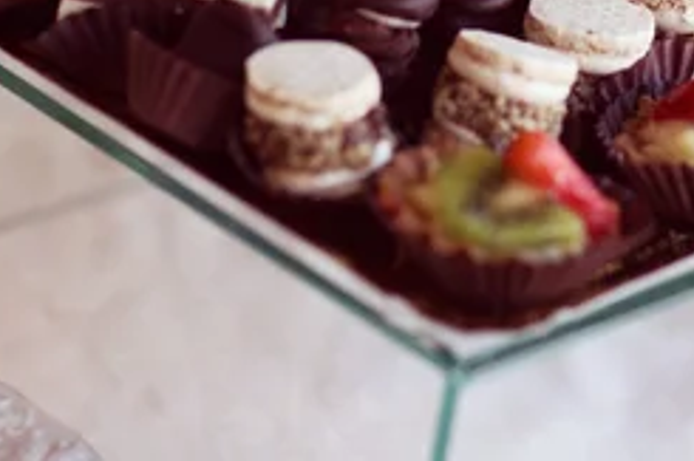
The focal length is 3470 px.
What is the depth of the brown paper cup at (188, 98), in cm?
79.9
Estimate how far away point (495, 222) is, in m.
0.771
